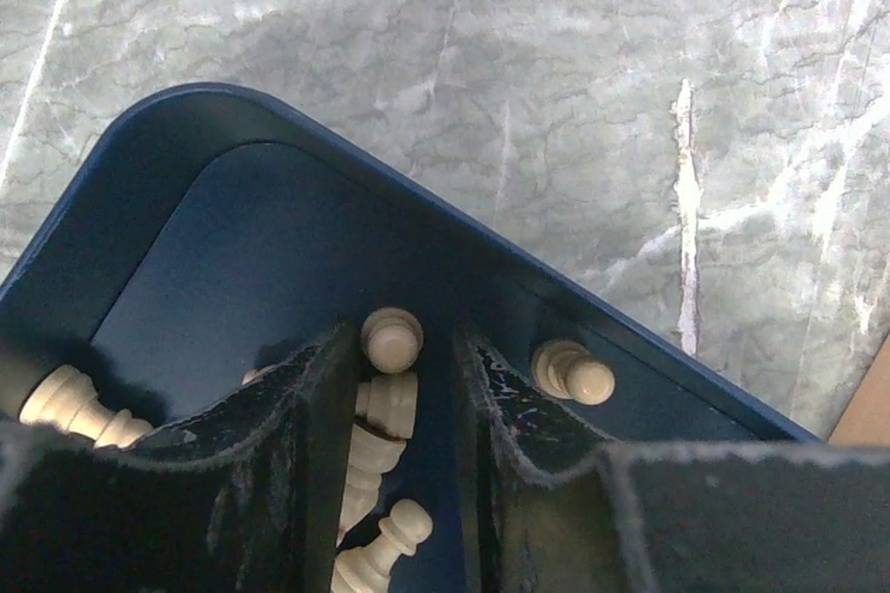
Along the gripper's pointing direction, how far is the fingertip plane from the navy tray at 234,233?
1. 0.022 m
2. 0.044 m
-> 1
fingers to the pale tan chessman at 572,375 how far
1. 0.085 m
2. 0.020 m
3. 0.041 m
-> 3
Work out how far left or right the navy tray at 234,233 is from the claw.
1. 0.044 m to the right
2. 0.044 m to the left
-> 2
